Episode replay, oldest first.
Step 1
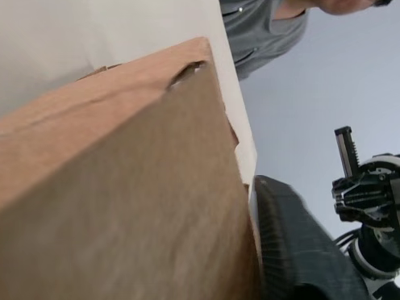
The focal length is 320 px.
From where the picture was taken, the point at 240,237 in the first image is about 2.6 in away.
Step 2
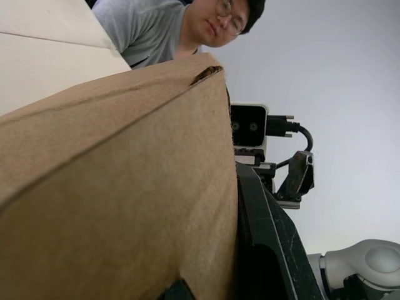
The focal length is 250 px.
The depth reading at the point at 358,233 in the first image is 15.3 in.
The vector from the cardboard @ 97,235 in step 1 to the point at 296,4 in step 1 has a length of 37.6 in.
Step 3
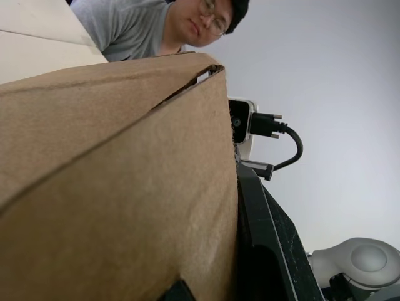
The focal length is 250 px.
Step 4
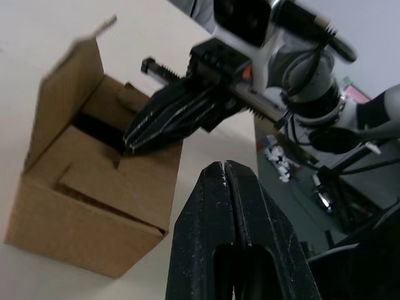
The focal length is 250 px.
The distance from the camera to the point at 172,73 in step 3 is 2.5 in.
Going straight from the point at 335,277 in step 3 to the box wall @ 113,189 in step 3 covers 13.1 in.
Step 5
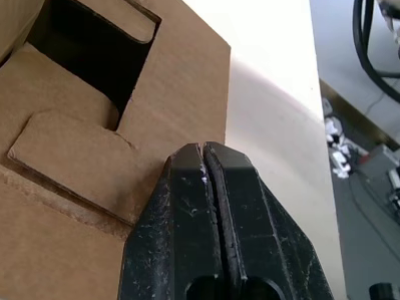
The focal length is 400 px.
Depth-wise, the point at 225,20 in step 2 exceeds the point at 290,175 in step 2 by 21.8 in.
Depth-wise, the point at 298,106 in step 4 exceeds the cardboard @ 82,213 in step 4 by 6.7 in.
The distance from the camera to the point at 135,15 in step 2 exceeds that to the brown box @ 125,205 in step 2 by 27.2 in.
